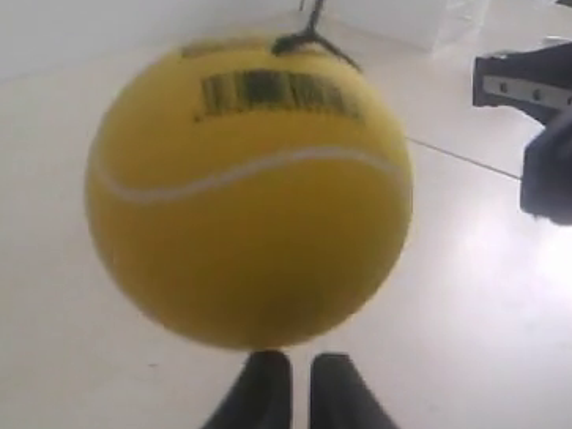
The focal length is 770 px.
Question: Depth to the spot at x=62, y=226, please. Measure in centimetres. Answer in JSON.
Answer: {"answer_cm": 56}

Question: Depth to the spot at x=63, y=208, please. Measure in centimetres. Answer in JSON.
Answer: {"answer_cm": 58}

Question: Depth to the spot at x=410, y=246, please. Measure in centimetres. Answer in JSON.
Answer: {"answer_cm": 62}

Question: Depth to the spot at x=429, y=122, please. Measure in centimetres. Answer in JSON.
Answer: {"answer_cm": 90}

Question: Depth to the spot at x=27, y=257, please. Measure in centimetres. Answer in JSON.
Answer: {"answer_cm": 52}

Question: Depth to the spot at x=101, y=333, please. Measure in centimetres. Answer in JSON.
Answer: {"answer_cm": 46}

